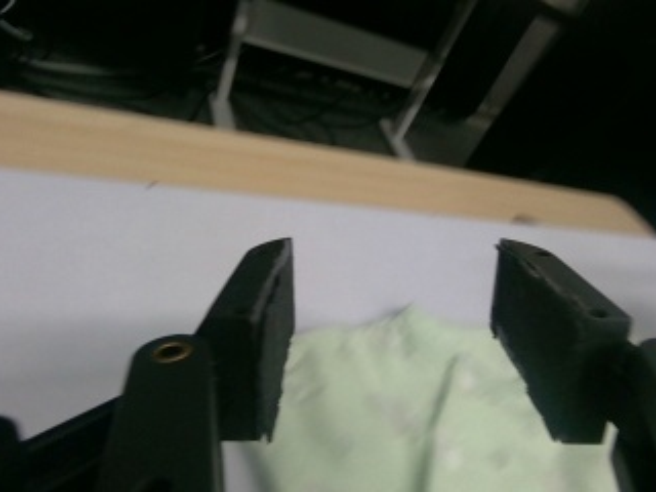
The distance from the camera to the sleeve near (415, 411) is 0.213 m.
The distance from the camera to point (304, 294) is 0.239 m.
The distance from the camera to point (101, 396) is 0.170 m.
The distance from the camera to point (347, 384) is 0.210 m.
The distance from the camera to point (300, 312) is 0.230 m.
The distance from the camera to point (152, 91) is 1.533 m.
